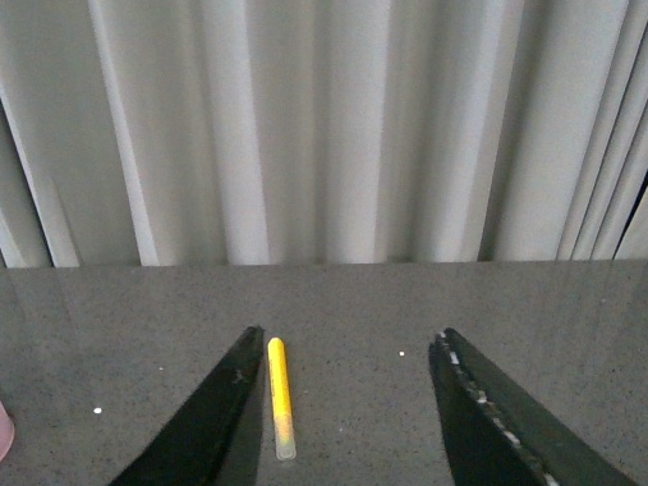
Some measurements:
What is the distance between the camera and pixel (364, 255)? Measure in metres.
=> 0.682 metres
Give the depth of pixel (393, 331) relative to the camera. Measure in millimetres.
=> 554 millimetres
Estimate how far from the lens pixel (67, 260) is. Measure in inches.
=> 25.8 inches
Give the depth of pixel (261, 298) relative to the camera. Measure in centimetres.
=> 60.5 centimetres
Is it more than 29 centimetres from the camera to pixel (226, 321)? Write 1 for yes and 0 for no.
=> 1
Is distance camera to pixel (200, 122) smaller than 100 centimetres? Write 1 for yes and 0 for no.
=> 1
